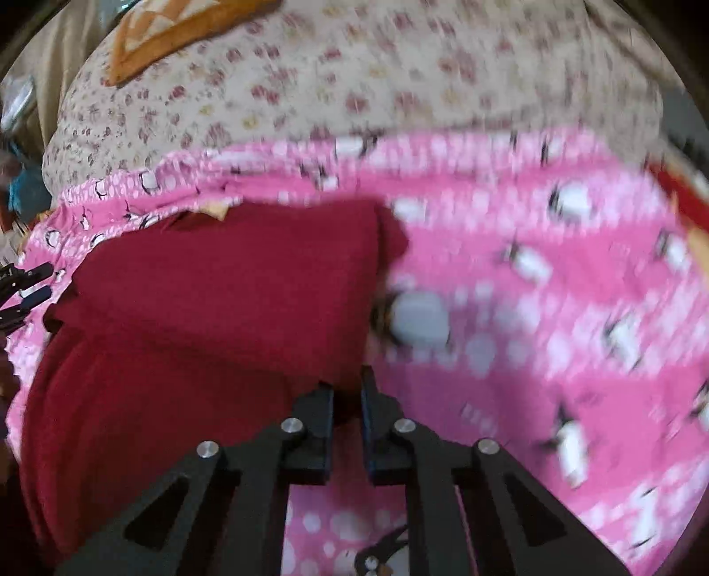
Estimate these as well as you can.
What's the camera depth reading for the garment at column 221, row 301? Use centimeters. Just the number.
18.5

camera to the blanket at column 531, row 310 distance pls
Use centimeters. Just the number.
14.8

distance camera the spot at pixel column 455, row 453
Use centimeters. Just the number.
6.7

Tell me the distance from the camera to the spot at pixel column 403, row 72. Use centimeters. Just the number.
24.6

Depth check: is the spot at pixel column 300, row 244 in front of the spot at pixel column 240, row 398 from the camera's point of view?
No.

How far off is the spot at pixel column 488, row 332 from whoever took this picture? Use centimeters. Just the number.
14.2

